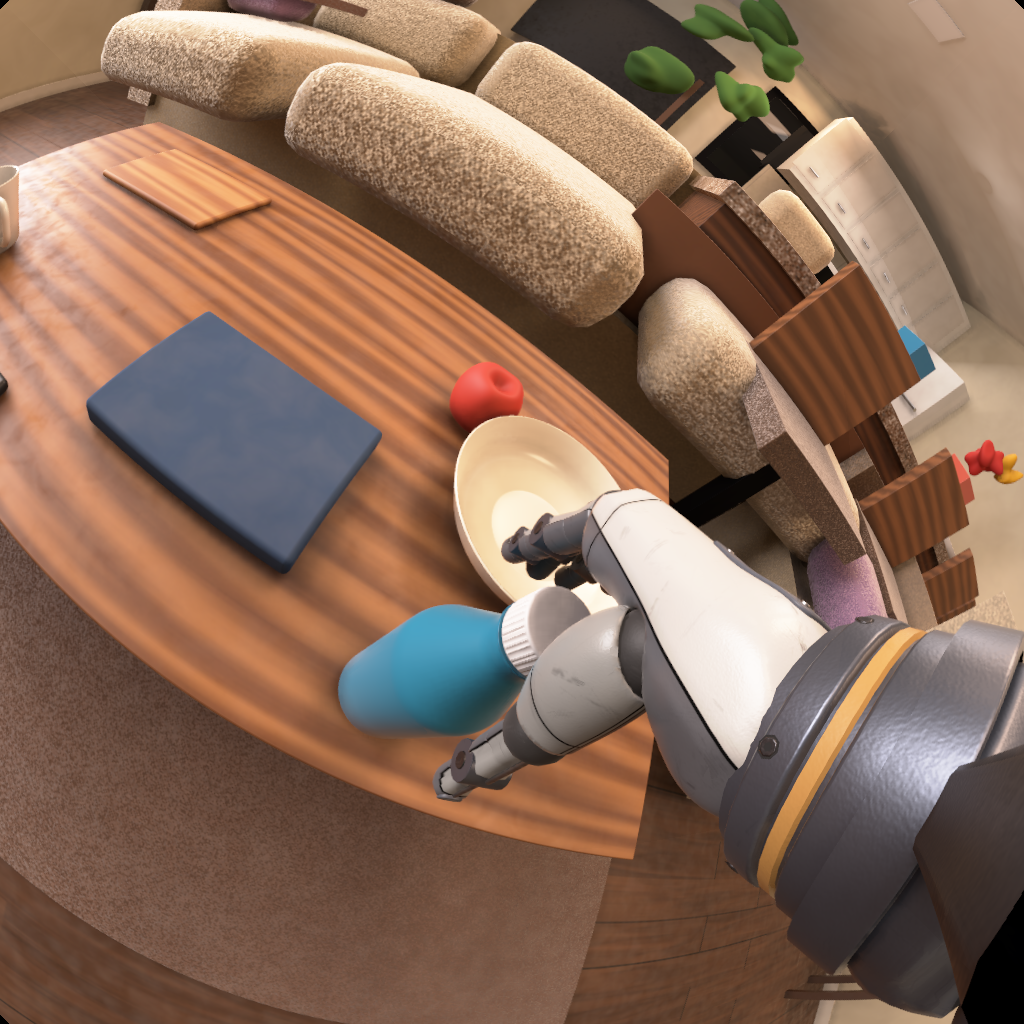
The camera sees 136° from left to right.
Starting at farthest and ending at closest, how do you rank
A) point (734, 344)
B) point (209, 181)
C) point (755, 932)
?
point (755, 932), point (734, 344), point (209, 181)

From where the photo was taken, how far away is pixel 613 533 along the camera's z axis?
120 millimetres

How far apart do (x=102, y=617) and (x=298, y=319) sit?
1.198 feet

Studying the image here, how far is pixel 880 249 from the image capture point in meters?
2.12

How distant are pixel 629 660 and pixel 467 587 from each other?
0.31 meters

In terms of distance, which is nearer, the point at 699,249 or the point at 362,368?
the point at 362,368

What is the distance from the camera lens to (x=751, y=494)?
89.6cm

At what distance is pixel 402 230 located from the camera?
3.253ft

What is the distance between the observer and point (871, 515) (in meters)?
0.98

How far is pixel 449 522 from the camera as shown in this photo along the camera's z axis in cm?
41.2

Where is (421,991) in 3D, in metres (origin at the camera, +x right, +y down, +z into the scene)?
(-0.162, 0.856, 0.414)

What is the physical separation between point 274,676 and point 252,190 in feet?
2.24

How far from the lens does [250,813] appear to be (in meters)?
0.47

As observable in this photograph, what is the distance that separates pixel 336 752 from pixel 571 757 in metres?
0.22

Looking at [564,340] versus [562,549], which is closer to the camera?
[562,549]

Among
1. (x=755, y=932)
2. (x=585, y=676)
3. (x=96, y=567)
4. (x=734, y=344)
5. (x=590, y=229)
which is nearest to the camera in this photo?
(x=585, y=676)

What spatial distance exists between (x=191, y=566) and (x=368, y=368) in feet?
0.93

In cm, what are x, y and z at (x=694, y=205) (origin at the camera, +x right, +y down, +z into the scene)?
(58.6, -98.4, 105.9)

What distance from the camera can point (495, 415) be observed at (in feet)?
1.47

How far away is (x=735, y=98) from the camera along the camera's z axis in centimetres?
140.8

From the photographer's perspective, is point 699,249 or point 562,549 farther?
point 699,249

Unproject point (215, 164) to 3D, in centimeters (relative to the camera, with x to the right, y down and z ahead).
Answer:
(-51.1, -59.9, 44.6)

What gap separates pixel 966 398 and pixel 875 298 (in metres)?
3.23
